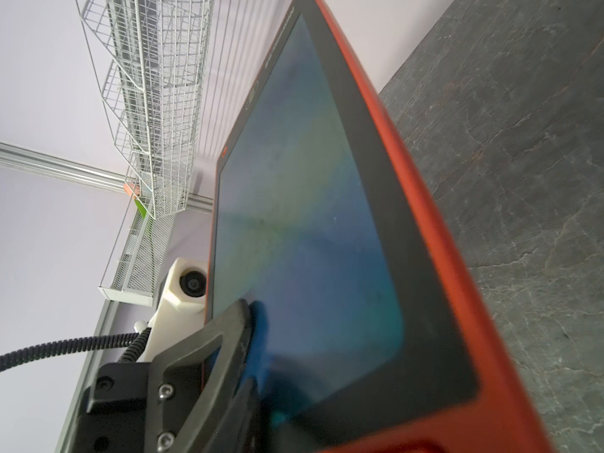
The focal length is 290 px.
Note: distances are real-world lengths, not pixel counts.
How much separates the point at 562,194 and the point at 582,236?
31 millimetres

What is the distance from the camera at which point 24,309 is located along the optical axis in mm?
612

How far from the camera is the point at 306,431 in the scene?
0.077 metres

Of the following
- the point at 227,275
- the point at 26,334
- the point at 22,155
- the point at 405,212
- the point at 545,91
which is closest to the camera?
the point at 405,212

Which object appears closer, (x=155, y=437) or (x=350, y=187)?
(x=350, y=187)

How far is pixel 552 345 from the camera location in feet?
0.608

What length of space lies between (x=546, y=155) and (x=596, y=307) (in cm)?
10.3

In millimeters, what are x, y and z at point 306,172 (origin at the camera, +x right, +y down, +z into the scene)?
(2, -20, 112)

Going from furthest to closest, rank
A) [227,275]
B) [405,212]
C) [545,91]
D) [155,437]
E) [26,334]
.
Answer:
[26,334] > [545,91] > [227,275] > [155,437] > [405,212]

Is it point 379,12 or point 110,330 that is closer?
point 379,12

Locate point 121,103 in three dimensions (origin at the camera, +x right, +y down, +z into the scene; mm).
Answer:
(-344, -218, 543)

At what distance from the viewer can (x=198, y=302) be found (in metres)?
0.183

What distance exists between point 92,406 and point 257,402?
8.8 cm

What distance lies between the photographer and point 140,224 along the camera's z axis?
27.43 inches

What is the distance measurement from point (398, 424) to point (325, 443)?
0.076 feet

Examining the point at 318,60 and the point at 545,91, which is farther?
the point at 545,91

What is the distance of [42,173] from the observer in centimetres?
69.7

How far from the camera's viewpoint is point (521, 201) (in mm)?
221

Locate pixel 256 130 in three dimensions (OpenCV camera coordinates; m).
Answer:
(-0.029, -0.056, 0.179)

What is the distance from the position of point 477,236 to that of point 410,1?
0.955ft

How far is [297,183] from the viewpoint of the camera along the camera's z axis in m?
0.116

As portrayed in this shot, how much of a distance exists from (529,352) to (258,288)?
0.648 feet

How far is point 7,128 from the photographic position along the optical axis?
0.634 metres
